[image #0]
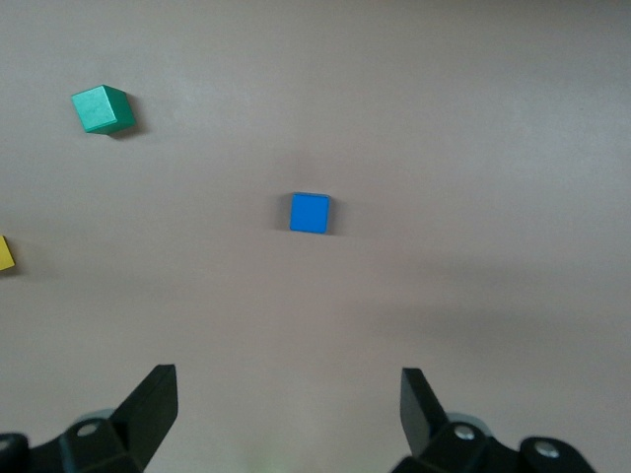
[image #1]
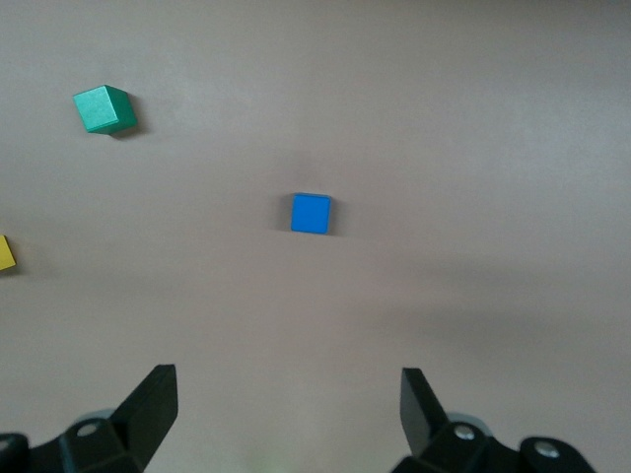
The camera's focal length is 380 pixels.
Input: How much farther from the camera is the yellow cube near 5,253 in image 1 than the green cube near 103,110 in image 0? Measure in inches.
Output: 3.3 in
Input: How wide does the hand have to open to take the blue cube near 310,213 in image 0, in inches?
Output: 2.1 in
